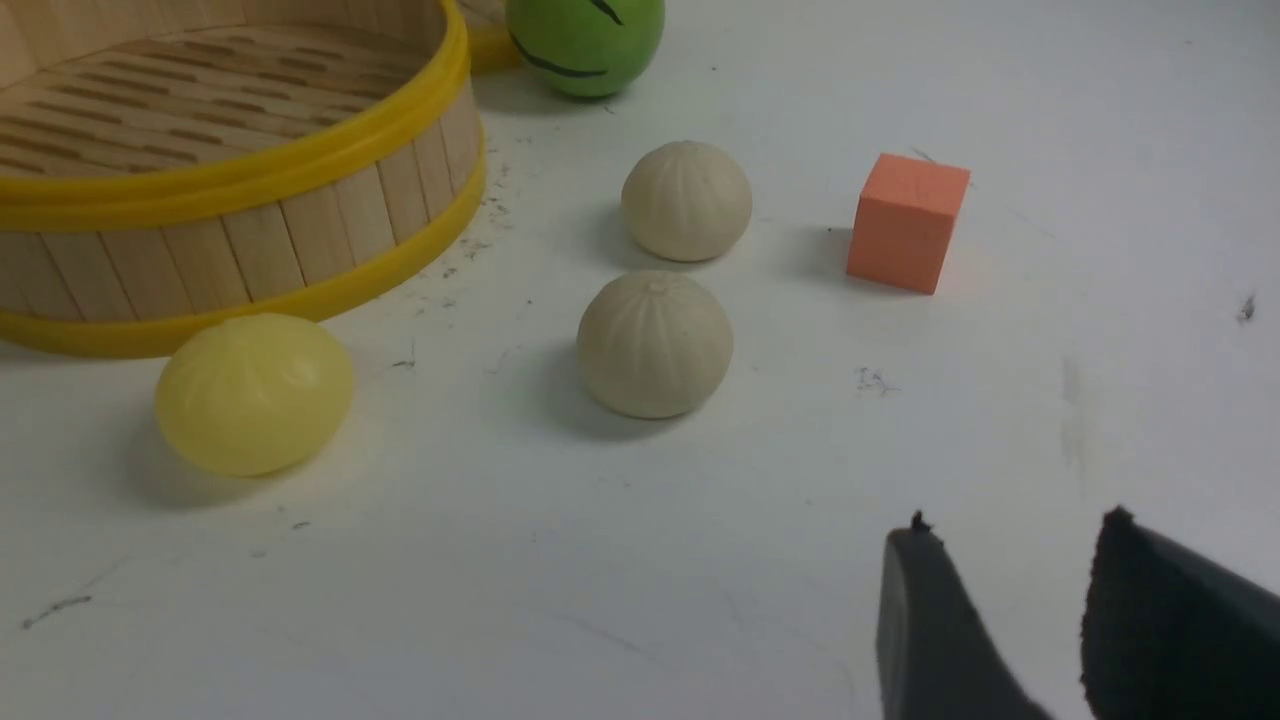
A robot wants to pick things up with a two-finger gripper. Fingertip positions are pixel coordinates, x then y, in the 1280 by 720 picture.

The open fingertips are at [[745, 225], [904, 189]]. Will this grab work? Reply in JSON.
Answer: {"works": false, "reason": "slips"}

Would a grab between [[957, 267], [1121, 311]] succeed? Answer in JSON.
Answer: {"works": false, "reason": "finger_hits_object"}

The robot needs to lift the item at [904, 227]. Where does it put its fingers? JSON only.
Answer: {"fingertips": [[831, 228], [979, 263]]}

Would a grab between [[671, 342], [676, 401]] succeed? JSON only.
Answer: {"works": false, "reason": "too_narrow"}

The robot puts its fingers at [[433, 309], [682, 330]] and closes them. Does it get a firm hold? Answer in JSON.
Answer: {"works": false, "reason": "finger_hits_object"}

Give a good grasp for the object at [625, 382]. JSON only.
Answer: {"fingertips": [[551, 375], [756, 378]]}

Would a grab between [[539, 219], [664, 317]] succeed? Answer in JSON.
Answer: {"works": false, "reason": "misses"}

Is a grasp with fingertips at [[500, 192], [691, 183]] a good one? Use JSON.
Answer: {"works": false, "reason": "misses"}

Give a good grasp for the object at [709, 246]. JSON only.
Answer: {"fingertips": [[590, 240], [779, 211]]}

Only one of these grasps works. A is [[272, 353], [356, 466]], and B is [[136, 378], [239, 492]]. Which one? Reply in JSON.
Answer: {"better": "A", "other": "slips"}

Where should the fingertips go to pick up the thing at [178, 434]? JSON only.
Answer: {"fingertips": [[139, 482], [375, 355]]}

